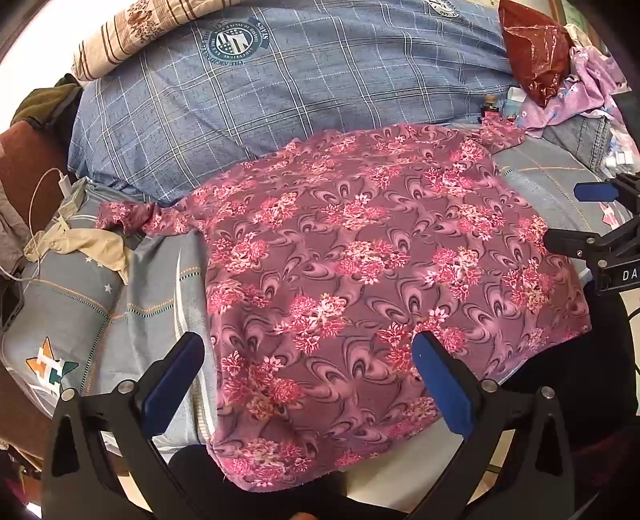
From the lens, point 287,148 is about 45 centimeters away.
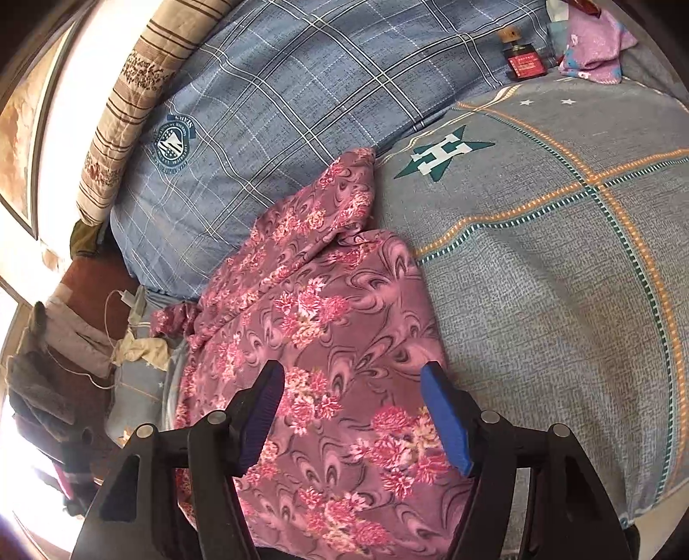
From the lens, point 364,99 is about 31 centimeters away.
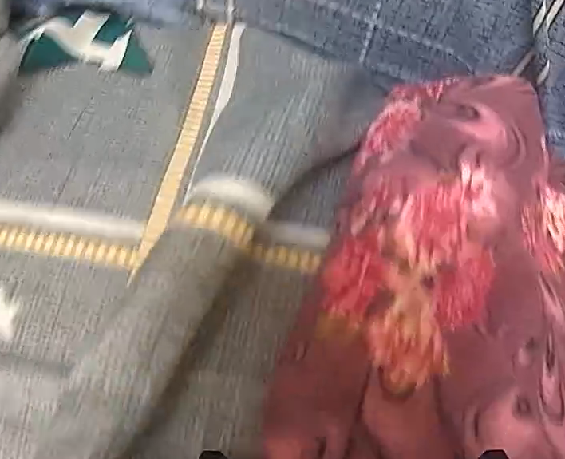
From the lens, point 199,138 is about 18 centimeters away.
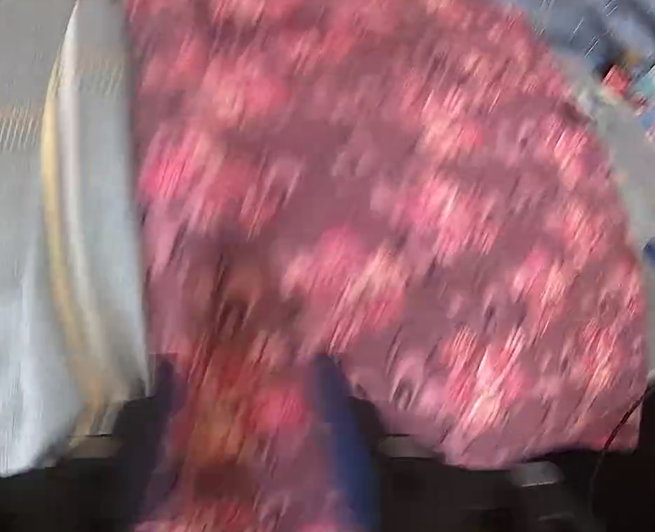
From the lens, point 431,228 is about 25 centimeters away.
